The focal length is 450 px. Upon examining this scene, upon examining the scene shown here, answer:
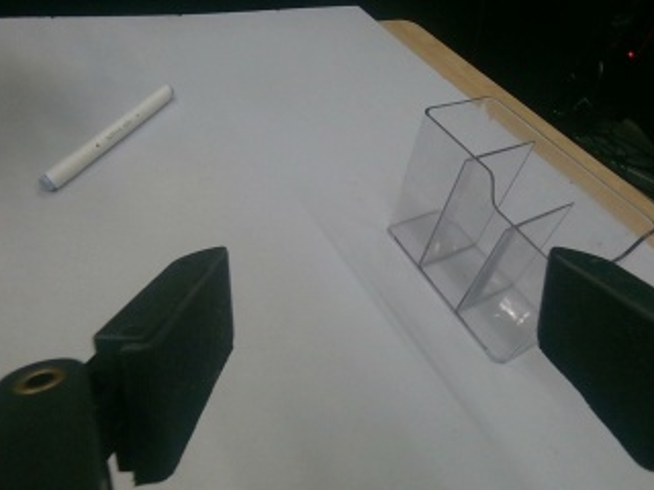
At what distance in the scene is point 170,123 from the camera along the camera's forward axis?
0.383m

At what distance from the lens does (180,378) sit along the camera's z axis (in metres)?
0.071

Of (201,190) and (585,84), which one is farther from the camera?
(585,84)

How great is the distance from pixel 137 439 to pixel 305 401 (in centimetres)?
18.2

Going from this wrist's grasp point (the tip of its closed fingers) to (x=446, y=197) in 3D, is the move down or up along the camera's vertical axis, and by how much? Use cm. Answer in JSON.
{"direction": "up", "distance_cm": 3.5}

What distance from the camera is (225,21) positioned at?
0.535 m

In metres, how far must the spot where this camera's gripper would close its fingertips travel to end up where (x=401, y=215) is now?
0.206

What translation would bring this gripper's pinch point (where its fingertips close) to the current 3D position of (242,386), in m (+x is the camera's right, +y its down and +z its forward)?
(-0.057, 0.069, 0.126)

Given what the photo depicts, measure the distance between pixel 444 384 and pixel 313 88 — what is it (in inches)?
12.93

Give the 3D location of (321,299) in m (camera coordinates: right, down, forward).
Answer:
(-0.003, 0.034, 0.284)

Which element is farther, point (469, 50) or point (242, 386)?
point (469, 50)

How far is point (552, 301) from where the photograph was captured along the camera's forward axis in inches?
3.53

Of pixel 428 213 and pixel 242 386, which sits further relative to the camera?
pixel 428 213

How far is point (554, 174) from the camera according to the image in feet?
0.863

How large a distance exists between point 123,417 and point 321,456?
6.97 inches

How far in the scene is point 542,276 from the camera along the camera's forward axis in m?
0.220

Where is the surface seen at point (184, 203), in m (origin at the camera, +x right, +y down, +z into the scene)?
(-0.102, -0.030, 0.322)

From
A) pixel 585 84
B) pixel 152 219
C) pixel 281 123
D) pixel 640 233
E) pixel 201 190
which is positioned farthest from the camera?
pixel 585 84

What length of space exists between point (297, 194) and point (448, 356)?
0.164 meters

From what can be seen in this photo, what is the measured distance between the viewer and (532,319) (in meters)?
0.240

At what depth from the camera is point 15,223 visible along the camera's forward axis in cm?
28.6

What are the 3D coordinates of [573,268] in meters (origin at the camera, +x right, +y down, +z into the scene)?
(0.048, 0.005, 0.084)

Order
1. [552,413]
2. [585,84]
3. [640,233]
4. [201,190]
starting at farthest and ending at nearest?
[585,84], [201,190], [552,413], [640,233]

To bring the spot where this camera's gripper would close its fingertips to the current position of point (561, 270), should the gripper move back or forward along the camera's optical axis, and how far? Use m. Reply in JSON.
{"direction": "back", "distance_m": 0.025}

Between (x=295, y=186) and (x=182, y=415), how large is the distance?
292mm

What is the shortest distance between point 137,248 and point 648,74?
218.1 centimetres

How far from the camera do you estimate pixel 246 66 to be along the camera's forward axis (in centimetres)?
47.1
